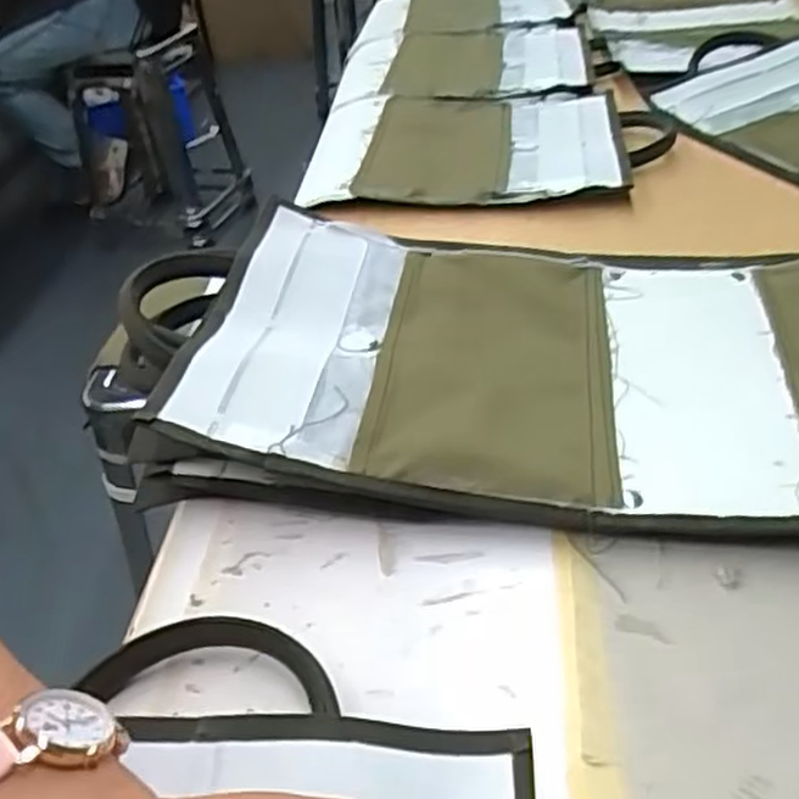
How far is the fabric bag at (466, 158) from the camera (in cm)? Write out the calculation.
Endpoints: (311, 158), (640, 151)
Real size ≈ 29.0 cm
Size in pixels = √((640 − 311)² + (158 − 151)²) = 329 px
Focal length ≈ 860 px
Distance from the camera = focal length × real size ÷ size in pixels = 860 × 29.0 ÷ 329 = 75.8 cm
